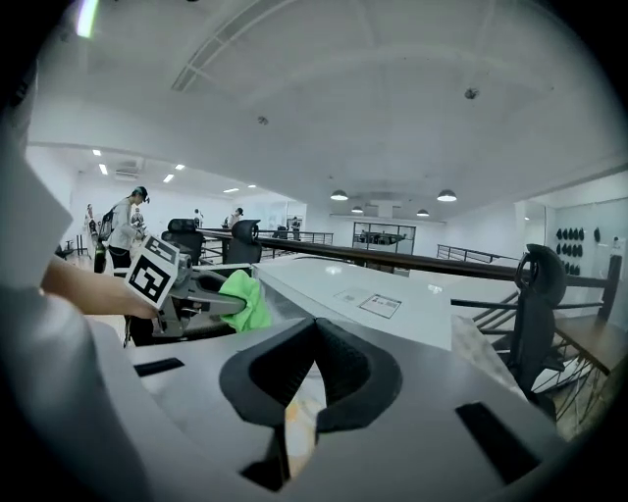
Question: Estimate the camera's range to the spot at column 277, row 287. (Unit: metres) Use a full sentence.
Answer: From the lens, the spot at column 277, row 287 is about 0.317 m away.

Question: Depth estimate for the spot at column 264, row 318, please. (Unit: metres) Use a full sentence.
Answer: The spot at column 264, row 318 is at a depth of 0.273 m.

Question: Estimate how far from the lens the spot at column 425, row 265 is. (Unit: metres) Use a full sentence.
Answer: Looking through the camera, the spot at column 425, row 265 is about 0.708 m away.

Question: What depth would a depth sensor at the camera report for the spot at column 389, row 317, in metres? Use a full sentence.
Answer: Along the camera's viewing axis, the spot at column 389, row 317 is 0.180 m out.

